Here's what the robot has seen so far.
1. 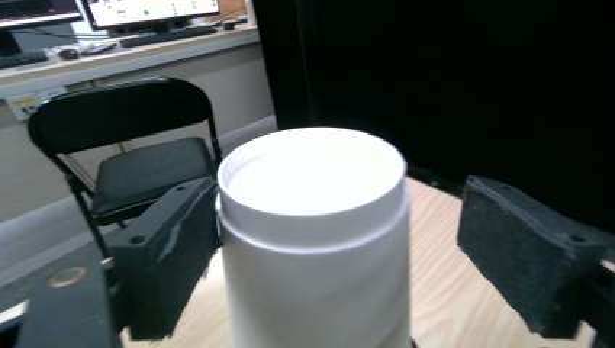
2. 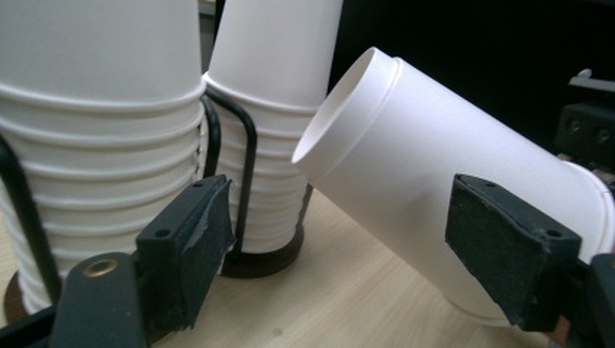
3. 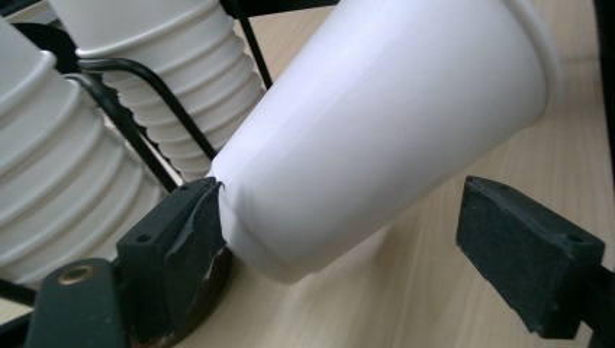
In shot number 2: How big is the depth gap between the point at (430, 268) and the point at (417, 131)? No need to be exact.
2 centimetres

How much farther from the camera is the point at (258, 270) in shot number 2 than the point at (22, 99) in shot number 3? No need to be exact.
13 centimetres

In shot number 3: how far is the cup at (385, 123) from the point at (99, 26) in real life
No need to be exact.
15 centimetres

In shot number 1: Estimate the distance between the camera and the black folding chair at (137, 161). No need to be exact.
113 centimetres

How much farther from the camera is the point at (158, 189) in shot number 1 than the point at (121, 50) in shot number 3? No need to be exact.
82 centimetres

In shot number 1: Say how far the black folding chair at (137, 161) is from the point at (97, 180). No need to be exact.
14 centimetres

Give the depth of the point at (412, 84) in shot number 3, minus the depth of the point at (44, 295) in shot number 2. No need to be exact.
-4 centimetres

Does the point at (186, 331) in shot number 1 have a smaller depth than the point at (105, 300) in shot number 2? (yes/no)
No

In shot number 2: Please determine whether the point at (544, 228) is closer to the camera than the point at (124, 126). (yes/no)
Yes

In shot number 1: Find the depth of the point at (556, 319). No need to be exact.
7 centimetres

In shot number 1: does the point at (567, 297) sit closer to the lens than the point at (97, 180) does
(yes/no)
Yes

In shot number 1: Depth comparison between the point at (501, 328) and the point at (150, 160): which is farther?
The point at (150, 160)

